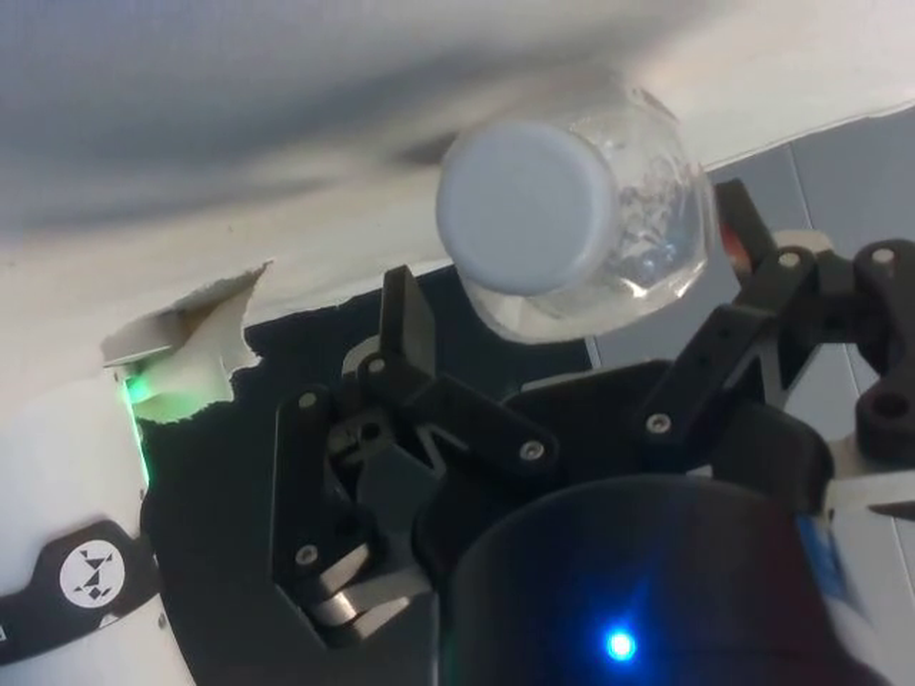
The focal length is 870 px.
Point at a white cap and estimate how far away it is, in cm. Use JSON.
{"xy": [529, 200], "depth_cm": 15.3}
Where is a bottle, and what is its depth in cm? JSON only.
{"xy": [576, 220], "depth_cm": 15.1}
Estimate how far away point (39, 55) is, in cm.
10.2
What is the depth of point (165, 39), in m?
0.110
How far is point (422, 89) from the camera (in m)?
0.172
